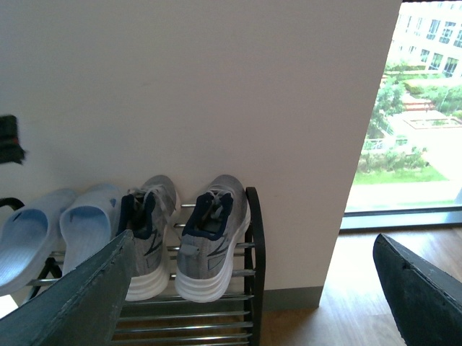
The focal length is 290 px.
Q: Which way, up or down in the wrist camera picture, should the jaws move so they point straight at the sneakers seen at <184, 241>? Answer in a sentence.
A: To point straight at the sneakers seen at <184, 241>, the robot's hand shifts in its camera picture down.
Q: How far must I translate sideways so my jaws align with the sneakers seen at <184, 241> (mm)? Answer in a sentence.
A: The left-right offset of the sneakers seen at <184, 241> with respect to the end effector is 81 mm left.
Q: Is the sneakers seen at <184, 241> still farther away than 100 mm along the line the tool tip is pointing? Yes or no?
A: yes
